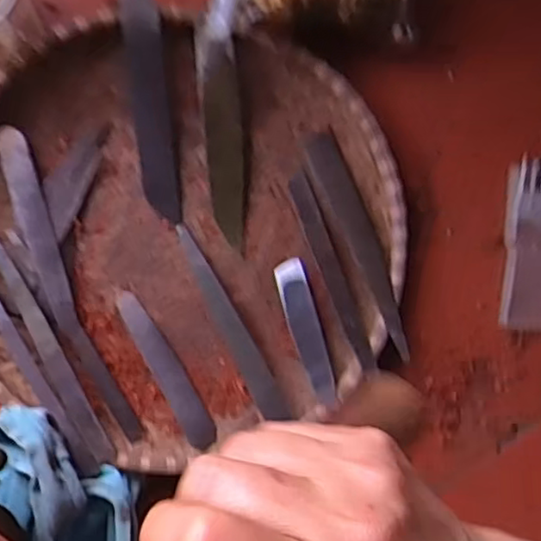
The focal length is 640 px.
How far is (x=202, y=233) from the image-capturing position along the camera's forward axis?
0.50 m

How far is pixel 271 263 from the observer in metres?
0.50

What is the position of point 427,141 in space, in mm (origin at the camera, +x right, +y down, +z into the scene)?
(124, -101, 531)

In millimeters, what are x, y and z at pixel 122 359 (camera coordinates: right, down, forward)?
(-111, 67, 472)

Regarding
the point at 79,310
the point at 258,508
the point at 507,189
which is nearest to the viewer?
the point at 258,508

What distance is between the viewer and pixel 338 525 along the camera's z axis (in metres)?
0.16

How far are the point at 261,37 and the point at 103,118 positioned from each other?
0.441 ft

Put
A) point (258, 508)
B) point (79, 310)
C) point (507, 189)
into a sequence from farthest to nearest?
point (507, 189) → point (79, 310) → point (258, 508)

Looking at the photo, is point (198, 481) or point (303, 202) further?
point (303, 202)

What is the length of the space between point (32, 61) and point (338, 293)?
0.937 feet

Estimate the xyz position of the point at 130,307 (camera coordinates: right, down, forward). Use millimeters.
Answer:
(-107, 29, 482)

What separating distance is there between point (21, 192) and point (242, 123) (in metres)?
0.18

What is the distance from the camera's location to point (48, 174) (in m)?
0.48

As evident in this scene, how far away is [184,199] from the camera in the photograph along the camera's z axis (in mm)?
501

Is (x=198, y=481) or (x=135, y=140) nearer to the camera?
(x=198, y=481)

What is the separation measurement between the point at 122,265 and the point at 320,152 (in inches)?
7.05

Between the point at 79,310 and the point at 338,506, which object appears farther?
the point at 79,310

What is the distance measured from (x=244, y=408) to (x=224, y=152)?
0.20 metres

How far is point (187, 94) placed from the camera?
501mm

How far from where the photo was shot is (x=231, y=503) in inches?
6.67

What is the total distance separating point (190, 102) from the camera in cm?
50.1

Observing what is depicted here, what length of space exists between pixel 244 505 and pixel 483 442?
0.38 meters

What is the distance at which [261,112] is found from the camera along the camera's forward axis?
519mm
